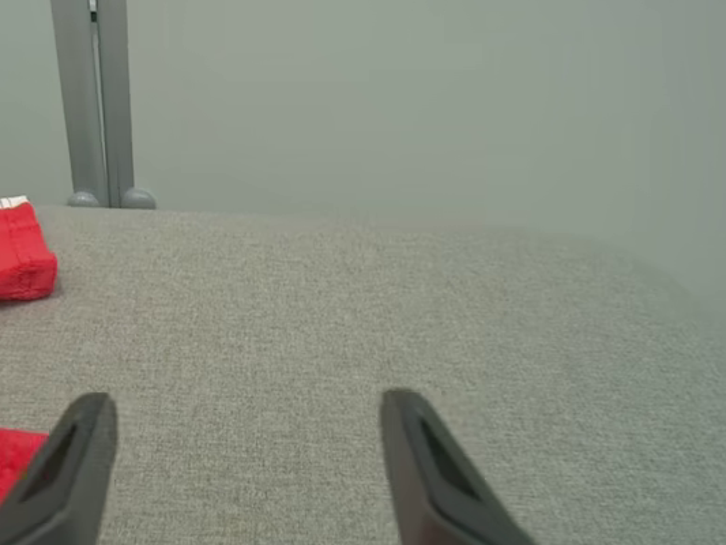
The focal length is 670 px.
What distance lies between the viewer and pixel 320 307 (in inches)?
13.57

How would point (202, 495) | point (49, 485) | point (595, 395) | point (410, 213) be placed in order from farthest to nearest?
point (410, 213) → point (595, 395) → point (202, 495) → point (49, 485)

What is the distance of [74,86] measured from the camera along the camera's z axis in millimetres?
671

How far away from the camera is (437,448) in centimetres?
9.2

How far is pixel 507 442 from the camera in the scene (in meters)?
0.28

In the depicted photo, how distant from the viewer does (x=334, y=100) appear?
2.380ft

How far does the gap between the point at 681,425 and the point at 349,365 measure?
0.14 metres

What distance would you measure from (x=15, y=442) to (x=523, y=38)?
648 millimetres

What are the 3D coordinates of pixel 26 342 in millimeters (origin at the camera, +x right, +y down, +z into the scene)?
(-147, 30, 274)

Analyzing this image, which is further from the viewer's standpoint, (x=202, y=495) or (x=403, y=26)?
(x=403, y=26)

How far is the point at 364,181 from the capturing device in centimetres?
77.4

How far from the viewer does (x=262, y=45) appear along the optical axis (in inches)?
27.04

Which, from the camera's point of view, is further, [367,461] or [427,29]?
[427,29]

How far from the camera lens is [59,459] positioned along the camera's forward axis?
0.08 metres

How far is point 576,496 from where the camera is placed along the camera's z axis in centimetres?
26.1

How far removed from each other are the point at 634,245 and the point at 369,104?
362mm

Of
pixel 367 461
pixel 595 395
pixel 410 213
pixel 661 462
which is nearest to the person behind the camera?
pixel 367 461

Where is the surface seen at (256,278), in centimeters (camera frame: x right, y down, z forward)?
(-5.6, 0.3, 36.2)

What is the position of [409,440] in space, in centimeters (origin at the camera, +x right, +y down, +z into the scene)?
(0.6, 2.3, 9.3)

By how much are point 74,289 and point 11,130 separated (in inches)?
17.69

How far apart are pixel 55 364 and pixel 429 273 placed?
0.720 ft

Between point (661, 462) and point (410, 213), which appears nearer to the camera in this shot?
point (661, 462)

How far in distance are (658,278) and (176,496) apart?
35.0 cm
